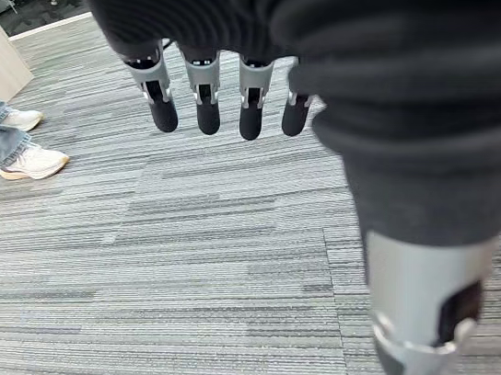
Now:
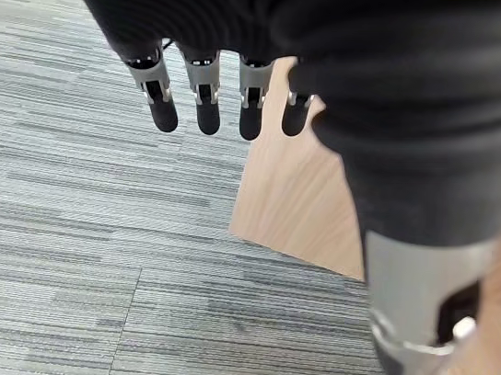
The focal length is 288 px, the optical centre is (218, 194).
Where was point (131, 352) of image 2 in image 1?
[355, 316]
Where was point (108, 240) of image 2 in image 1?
[273, 209]
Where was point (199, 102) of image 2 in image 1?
on the gripper
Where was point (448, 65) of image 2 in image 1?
on the gripper
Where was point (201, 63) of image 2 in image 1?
on the gripper
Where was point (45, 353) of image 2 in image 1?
[263, 326]
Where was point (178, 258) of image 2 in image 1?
hidden
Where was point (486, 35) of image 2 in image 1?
on the gripper
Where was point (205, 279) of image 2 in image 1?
hidden
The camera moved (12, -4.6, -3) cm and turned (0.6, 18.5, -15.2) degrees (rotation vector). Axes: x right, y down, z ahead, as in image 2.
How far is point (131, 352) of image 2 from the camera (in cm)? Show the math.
In image 1: (355, 316)
Lens distortion: small
Corrected for the turn = (355, 316) rotated by (-0.6, -18.5, 15.2) degrees = (221, 328)
Disparity in x = 221 - 131 = 90 px
Pixels from centre = 221 - 218 = 3 px
Depth = (focal length * move right - pixels from centre * move ahead) / disparity = (288 * 12 - 3 * (-3)) / 90 = (3456 - (-9)) / 90 = 3465 / 90 = 38.5 cm
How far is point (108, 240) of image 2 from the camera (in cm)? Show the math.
In image 1: (273, 209)
Lens distortion: small
Corrected for the turn = (273, 209) rotated by (-0.6, -18.5, 15.2) degrees = (174, 213)
Disparity in x = 174 - 108 = 66 px
Pixels from centre = 174 - 218 = -44 px
Depth = (focal length * move right - pixels from centre * move ahead) / disparity = (288 * 12 - (-44) * (-3)) / 66 = (3456 - 132) / 66 = 3324 / 66 = 50.4 cm
